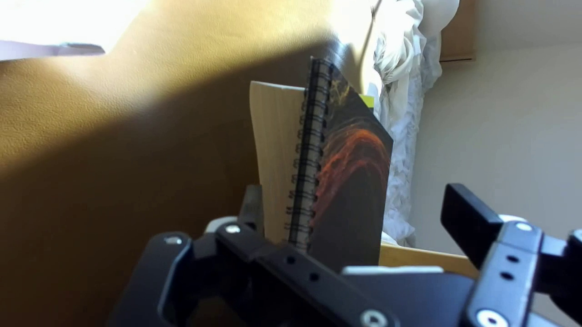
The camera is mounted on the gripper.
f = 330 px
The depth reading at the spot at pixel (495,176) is 56.7 inches.
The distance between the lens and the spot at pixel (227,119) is 10.8 inches.
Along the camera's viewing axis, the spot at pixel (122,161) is 9.4 inches out.
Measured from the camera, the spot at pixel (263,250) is 3.8 inches away.
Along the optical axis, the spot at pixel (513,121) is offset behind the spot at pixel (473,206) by 52.3 inches.
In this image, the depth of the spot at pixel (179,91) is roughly 10.3 inches.
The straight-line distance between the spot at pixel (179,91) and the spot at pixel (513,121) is 63.2 inches.
